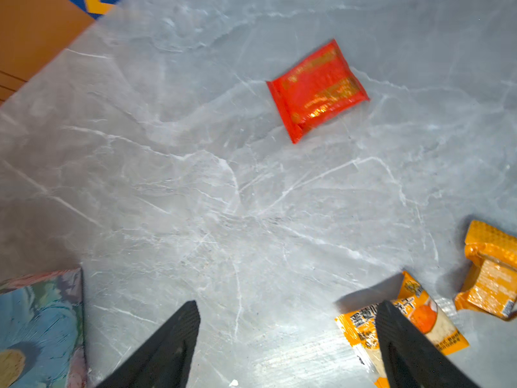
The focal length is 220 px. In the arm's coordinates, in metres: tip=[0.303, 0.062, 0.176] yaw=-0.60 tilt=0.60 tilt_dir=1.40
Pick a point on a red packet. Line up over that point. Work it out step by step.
Red packet: at (317, 91)
Spot straight below the gripper: (327, 247)
Offset right in the picture ≈ -0.007 m
Offset up in the picture ≈ 0.166 m
Picture right, in the arm's axes = (cos(yaw), sin(yaw)) = (cos(-0.60), sin(-0.60)) = (0.825, -0.565)
Picture up, in the arm's axes = (-sin(yaw), cos(yaw)) = (0.565, 0.825)
Move = offset right × picture right + offset up × picture up = -0.007 × (0.825, -0.565) + 0.166 × (0.565, 0.825) = (0.088, 0.141) m
Target = tip + move = (0.303, 0.062) + (0.088, 0.141) = (0.391, 0.203) m
Length of the move = √(0.088² + 0.141²) = 0.166 m
Lined up to begin with (within 0.02 m)? 0.166 ≥ 0.02, so no
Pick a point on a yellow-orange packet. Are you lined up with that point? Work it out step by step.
Yellow-orange packet: at (430, 322)
Spot straight below the gripper: (327, 247)
Offset right in the picture ≈ 0.097 m
Offset up in the picture ≈ -0.057 m
Picture right, in the arm's axes = (cos(yaw), sin(yaw)) = (cos(-0.60), sin(-0.60)) = (0.825, -0.565)
Picture up, in the arm's axes = (-sin(yaw), cos(yaw)) = (0.565, 0.825)
Move = offset right × picture right + offset up × picture up = 0.097 × (0.825, -0.565) + (-0.057) × (0.565, 0.825) = (0.048, -0.102) m
Target = tip + move = (0.303, 0.062) + (0.048, -0.102) = (0.351, -0.040) m
Length of the move = √(0.048² + (-0.102)²) = 0.113 m
Lined up (within 0.02 m)? 0.113 ≥ 0.02, so no
